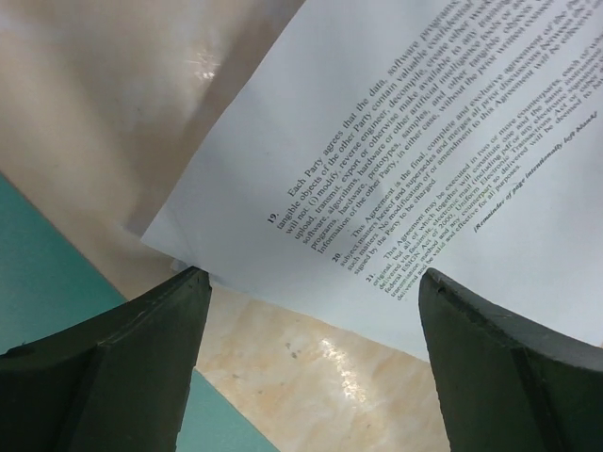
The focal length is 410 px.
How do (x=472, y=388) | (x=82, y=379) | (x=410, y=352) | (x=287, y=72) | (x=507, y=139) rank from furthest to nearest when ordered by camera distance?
(x=410, y=352) > (x=507, y=139) > (x=287, y=72) > (x=472, y=388) > (x=82, y=379)

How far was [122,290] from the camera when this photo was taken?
0.14m

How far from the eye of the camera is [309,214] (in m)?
0.16

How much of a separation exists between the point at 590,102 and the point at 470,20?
7.3 cm

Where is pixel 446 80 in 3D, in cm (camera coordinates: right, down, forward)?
(5.6, -5.7, 15.7)

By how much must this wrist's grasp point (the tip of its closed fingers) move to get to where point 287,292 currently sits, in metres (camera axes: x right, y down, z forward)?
(-0.009, 0.008, 0.022)

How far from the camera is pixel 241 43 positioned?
13.2 centimetres

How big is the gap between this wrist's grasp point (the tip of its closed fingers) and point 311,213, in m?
0.03

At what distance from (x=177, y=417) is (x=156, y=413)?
0.02m

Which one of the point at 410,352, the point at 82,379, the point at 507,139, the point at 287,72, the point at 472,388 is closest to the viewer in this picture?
the point at 82,379

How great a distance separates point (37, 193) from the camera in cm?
11.9

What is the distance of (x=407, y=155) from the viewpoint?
16.4 cm

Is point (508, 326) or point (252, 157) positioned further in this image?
point (252, 157)

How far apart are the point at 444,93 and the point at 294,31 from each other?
64 millimetres

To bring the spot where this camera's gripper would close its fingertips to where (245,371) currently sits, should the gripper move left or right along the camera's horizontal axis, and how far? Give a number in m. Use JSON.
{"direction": "left", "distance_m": 0.027}

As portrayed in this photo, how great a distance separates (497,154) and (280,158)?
0.10 m

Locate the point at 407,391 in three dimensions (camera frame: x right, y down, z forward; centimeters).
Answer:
(6.2, 9.7, 23.6)

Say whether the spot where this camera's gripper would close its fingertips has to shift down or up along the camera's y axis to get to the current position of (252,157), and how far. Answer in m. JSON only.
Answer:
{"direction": "up", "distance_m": 0.043}

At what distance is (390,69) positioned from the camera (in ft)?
0.49

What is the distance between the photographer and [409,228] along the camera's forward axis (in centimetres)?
17.8

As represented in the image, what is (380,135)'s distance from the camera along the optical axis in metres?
0.16

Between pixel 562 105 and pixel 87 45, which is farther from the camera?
pixel 562 105

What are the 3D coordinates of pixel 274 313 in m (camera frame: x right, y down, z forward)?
(-0.011, 0.037, 0.173)

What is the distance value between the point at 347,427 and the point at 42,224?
18.1 cm

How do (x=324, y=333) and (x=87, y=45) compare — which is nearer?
(x=87, y=45)

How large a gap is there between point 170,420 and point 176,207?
0.07 meters

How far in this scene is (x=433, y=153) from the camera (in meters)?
0.17
